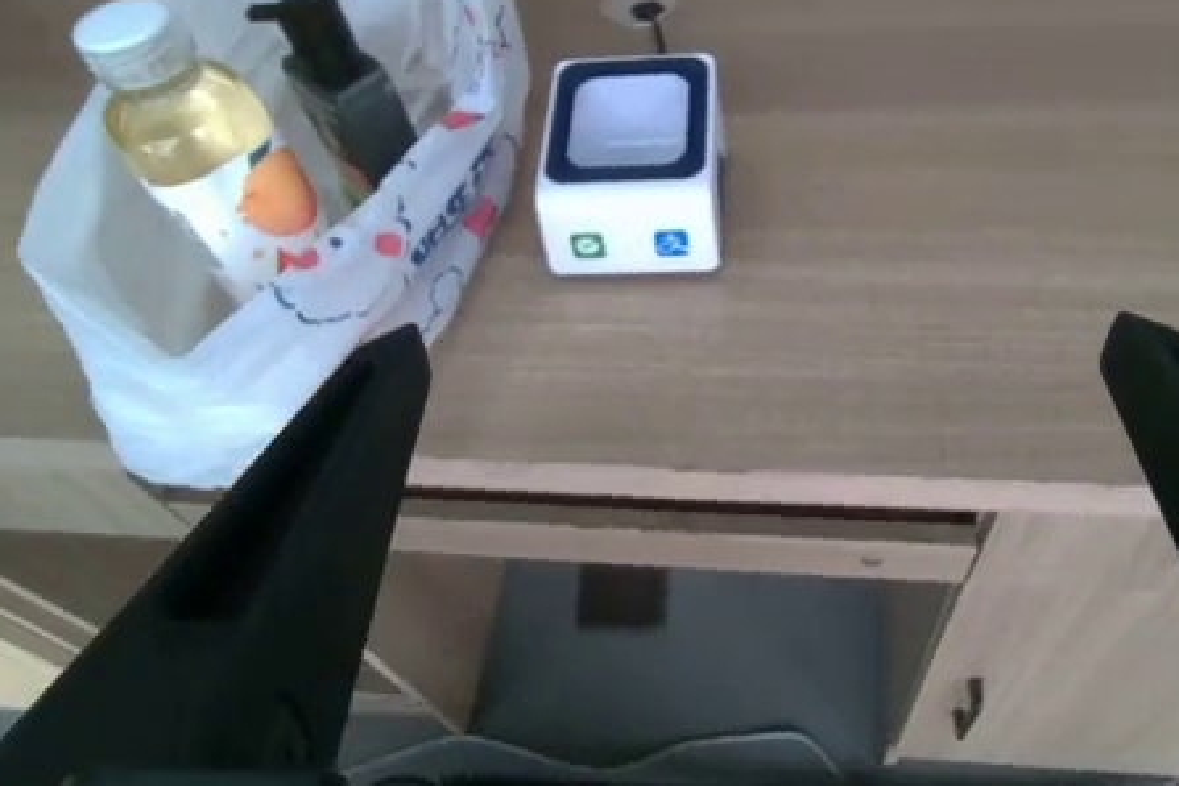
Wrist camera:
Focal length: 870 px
Question: Would the dark bottle at column 346, row 93 need to be nudged right or left to be horizontally centred in the image?
Answer: Right

Question: How should the bag at column 207, row 370 be displaced, using the camera's left/right, up/down and forward/back directions, so that it sits where the cap at column 135, row 48 is? Measure in cm.
Answer: Left: 2.0 cm, up: 12.4 cm, back: 1.4 cm

Question: The yellow bottle at column 188, row 127 needs to end up where the cap at column 135, row 48 is; how far left/right, up/down and forward/back should it go by the camera's axes? Measure in cm.
Answer: Left: 0.6 cm, up: 2.3 cm, back: 2.5 cm

Question: Is the cap at column 135, row 48 broader than 7.4 cm?
Answer: No

Question: In the image, is the dark bottle at column 346, row 93 up or down from the bag at column 207, row 370?
Answer: Up

